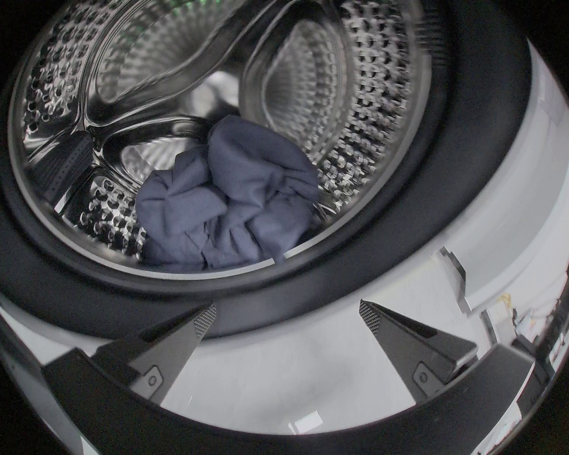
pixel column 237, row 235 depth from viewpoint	16 centimeters.
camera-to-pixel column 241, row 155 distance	11 centimeters.
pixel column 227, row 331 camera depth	13 centimeters.
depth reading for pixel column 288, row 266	18 centimeters.
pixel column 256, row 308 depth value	15 centimeters.
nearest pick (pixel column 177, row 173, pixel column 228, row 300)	Pixel column 177, row 173.
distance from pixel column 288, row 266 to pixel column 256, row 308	6 centimeters.
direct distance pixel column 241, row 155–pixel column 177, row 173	7 centimeters.
